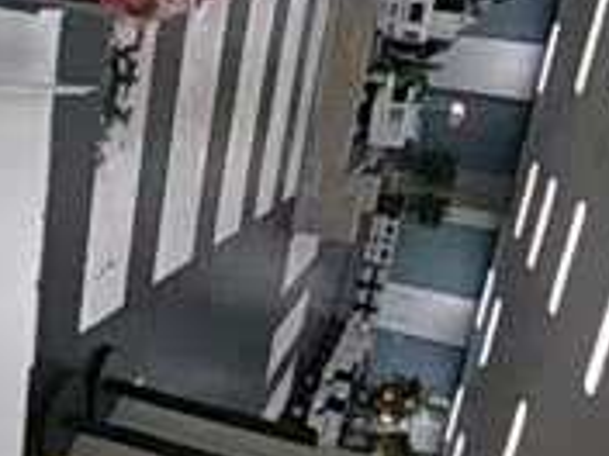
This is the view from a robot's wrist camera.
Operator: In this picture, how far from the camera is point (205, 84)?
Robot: About 352.2 cm.
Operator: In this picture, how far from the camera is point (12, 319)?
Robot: About 64.6 cm.
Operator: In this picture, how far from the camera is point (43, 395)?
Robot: About 243.4 cm.
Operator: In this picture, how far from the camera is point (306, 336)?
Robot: About 983.0 cm.
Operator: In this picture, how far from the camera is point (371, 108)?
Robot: About 923.2 cm.
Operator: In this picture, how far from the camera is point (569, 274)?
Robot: About 839.3 cm.
